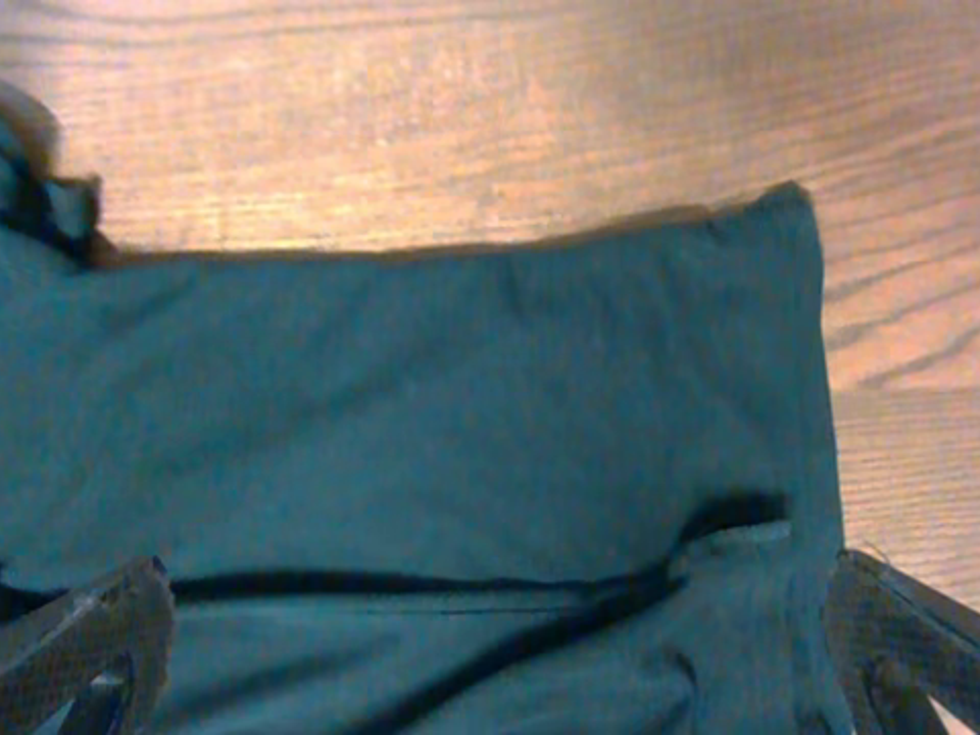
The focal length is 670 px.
Laterally, the black T-shirt at (460, 460) lies away from the gripper tips by 0.7 inches to the left.
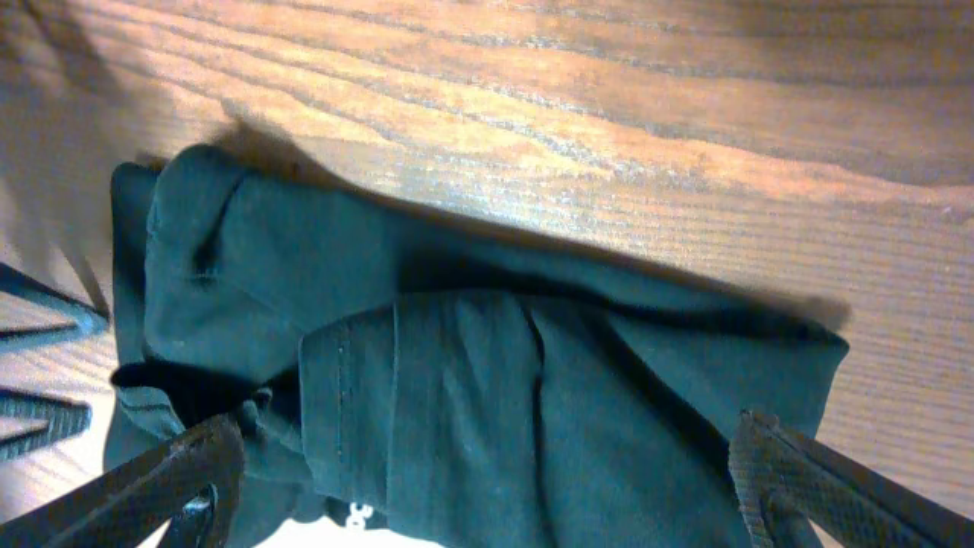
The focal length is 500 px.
Laterally, the black T-shirt at (489, 388) lies away from the gripper tips by 0.1 inches to the right.
